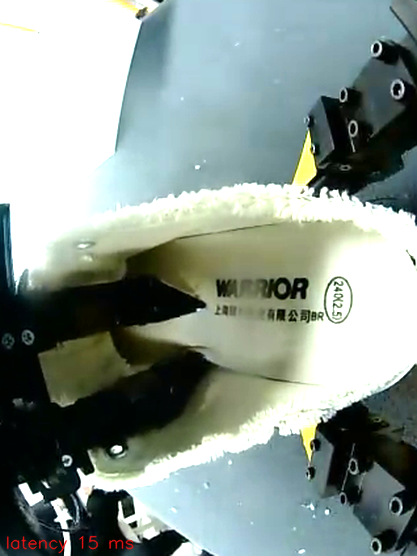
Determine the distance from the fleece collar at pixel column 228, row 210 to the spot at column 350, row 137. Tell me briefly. Straight line: 1.7 in.
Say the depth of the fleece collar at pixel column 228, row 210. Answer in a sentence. It's roughly 3.3 in from the lens.
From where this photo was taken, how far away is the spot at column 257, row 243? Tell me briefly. Somewhere near 4.3 in.
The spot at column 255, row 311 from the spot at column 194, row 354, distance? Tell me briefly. Around 1.6 in.
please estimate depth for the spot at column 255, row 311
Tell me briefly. Looks like 4.5 in.
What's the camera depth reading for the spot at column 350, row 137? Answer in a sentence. It's roughly 2.5 in from the lens.
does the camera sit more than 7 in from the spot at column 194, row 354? no
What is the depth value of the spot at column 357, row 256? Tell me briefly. About 3.4 in from the camera.
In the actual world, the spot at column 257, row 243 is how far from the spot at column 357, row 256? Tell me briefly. ~1.6 in
